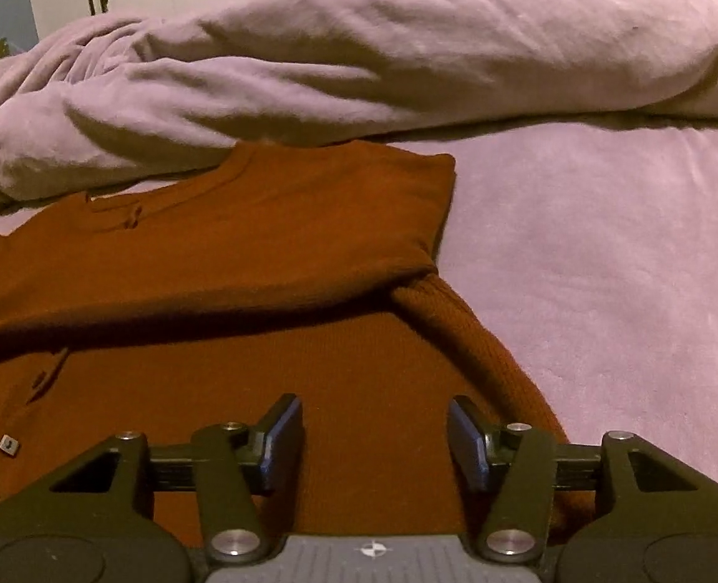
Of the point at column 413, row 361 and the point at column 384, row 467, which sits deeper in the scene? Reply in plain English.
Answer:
It would be the point at column 413, row 361.
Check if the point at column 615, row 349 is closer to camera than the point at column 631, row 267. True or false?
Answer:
True
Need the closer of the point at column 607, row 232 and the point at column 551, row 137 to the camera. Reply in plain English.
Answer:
the point at column 607, row 232
